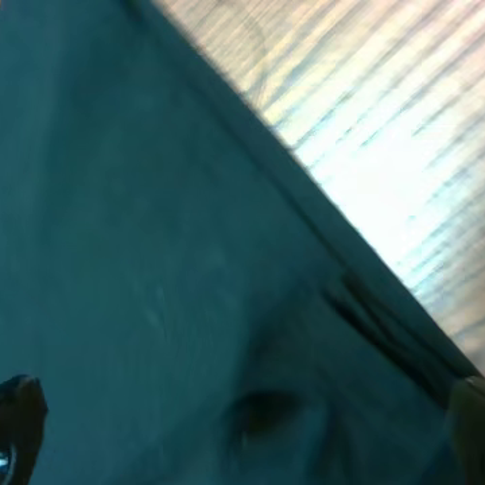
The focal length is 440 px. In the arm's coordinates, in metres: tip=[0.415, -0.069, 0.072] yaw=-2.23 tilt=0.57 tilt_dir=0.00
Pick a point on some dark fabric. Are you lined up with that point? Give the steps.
Dark fabric: pixel (97, 243)
Where the gripper would land: (320, 334)
Offset right in the image ≈ -0.110 m
Offset up in the image ≈ 0.035 m
Image right, in the arm's axes = (cos(yaw), sin(yaw)) = (cos(-2.23), sin(-2.23)) = (-0.612, -0.790)
Image up, in the arm's axes = (-sin(yaw), cos(yaw)) = (0.790, -0.612)
Move = offset right · image right + offset up · image up = -0.110 · (-0.612, -0.790) + 0.035 · (0.790, -0.612) = (0.095, 0.065) m
Target = tip + move = (0.415, -0.069) + (0.095, 0.065) = (0.510, -0.004) m
Distance to move = √(0.095² + 0.065²) = 0.115 m
Lined up (within 0.02 m)? 0.115 ≥ 0.02, so no
